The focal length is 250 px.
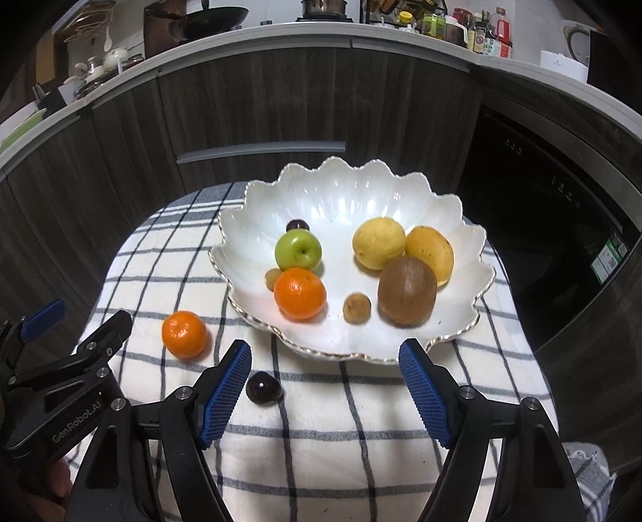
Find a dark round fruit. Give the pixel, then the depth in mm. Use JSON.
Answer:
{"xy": [263, 386], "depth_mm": 179}

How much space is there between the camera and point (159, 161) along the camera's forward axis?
684 millimetres

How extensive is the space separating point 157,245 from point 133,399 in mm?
233

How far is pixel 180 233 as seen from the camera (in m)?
0.331

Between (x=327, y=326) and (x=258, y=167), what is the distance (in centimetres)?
69.8

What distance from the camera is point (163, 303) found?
249 millimetres

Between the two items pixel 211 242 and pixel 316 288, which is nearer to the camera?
pixel 316 288

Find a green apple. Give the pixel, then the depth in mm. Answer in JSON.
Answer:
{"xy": [298, 251], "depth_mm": 240}

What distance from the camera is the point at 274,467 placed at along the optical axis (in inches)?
5.95

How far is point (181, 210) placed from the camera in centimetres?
37.0

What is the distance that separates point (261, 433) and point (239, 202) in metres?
0.337

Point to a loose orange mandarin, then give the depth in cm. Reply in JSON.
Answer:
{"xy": [185, 334], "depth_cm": 19.2}

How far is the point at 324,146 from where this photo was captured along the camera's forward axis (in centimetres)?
69.9

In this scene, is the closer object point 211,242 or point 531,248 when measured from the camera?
point 211,242

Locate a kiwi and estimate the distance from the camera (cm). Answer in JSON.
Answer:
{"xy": [406, 289], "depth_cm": 20.5}

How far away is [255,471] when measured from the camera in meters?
0.147

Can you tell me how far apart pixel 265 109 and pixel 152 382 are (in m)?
0.731

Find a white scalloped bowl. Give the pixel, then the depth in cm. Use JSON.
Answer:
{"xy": [341, 200], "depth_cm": 33.4}

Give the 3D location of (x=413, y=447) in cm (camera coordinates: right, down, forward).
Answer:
(7.4, 14.3, 16.0)

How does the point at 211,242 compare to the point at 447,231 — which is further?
the point at 211,242

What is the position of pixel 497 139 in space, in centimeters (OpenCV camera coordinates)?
(47.1, -37.3, 47.2)

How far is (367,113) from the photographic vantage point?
611 millimetres
